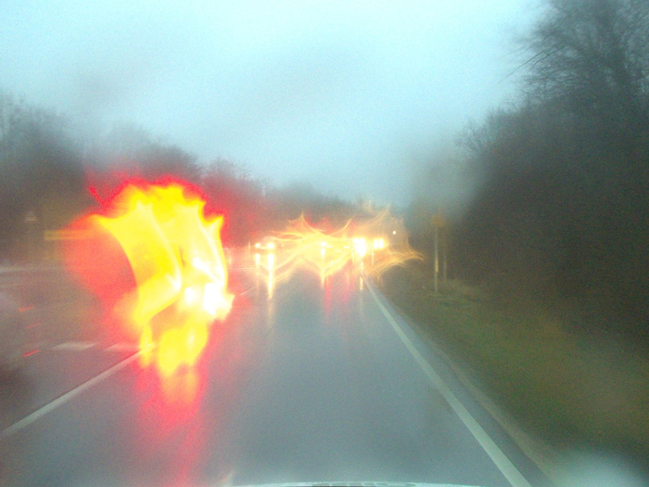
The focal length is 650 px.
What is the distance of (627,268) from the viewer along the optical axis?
51.1 ft

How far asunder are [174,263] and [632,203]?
11.3 meters

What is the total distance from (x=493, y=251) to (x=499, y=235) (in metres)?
1.15

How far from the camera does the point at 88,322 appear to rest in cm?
3239

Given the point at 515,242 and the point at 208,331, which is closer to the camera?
the point at 208,331

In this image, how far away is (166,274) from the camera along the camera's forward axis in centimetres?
1754

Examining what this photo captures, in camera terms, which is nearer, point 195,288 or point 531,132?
point 195,288

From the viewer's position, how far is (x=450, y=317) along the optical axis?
13623 mm

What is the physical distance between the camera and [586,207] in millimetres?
19547

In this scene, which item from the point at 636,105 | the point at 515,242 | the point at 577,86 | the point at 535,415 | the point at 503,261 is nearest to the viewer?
the point at 535,415

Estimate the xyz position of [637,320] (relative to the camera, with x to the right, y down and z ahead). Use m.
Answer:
(6.90, 1.62, 14.39)

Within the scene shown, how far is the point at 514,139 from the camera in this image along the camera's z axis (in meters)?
23.4

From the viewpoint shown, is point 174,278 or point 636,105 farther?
point 174,278

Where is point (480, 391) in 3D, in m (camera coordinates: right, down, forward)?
(1.69, 1.53, 7.11)

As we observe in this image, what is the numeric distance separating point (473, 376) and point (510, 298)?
12701 mm

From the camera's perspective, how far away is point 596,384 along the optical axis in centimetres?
748

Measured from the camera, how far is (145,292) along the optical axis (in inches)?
689

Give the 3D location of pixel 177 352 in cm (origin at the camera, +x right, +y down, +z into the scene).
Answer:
(-389, 276, 1738)

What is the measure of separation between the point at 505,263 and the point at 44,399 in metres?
20.2

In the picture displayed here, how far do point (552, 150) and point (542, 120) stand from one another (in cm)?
529

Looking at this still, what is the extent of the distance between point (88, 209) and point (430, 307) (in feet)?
73.7

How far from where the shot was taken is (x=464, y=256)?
90.5ft

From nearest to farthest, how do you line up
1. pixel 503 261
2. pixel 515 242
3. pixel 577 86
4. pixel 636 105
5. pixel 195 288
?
pixel 636 105
pixel 577 86
pixel 195 288
pixel 515 242
pixel 503 261
